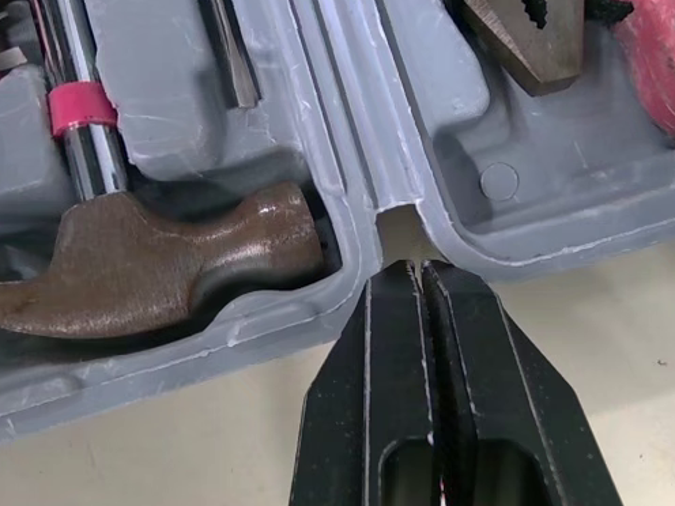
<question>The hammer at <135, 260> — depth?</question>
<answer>9.9 cm</answer>
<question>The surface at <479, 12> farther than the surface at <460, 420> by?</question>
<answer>3.9 cm</answer>
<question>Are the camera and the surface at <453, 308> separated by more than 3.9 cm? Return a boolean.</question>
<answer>true</answer>
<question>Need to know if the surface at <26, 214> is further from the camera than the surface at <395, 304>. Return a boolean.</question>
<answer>true</answer>
